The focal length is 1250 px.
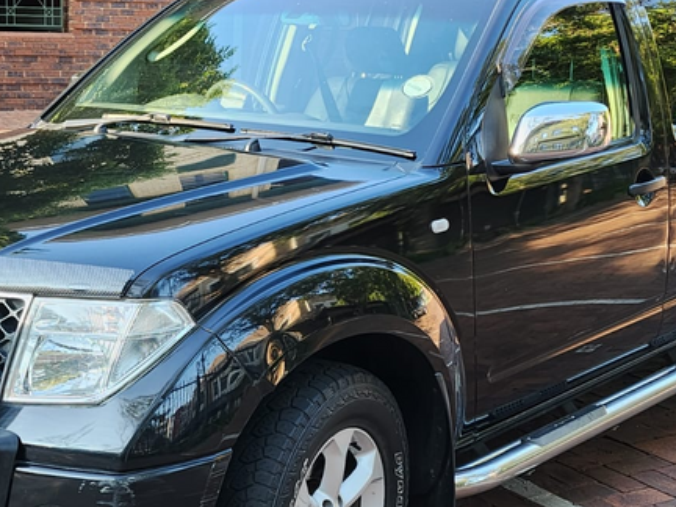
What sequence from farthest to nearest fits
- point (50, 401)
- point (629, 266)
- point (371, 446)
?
1. point (629, 266)
2. point (371, 446)
3. point (50, 401)

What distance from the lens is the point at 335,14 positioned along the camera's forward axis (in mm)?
4275

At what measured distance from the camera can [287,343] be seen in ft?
10.0

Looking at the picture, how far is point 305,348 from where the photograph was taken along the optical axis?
10.2 feet

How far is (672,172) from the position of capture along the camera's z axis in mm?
4605

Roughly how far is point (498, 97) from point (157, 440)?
5.56 ft

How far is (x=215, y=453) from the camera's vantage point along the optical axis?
2893 millimetres

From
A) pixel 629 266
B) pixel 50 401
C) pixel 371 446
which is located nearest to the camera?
pixel 50 401

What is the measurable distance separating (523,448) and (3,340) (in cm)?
183

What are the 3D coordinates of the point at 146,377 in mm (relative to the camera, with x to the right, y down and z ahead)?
(-434, 282, 2808)

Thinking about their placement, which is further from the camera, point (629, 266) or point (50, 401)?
point (629, 266)

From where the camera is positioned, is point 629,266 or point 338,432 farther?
point 629,266

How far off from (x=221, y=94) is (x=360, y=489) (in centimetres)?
154

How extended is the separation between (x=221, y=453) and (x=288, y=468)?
0.22 meters

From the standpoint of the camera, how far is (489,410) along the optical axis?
3.97 meters

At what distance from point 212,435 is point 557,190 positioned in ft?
5.47

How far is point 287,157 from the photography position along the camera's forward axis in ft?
12.3

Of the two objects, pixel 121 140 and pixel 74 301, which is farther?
pixel 121 140

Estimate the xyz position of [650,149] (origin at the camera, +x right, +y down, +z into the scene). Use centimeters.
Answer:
(112, -37, 450)

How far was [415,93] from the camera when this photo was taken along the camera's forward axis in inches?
154

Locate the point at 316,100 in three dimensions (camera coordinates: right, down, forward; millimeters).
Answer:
(-69, -495, 4066)

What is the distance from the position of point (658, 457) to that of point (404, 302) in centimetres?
227

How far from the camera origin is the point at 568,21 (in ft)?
14.1
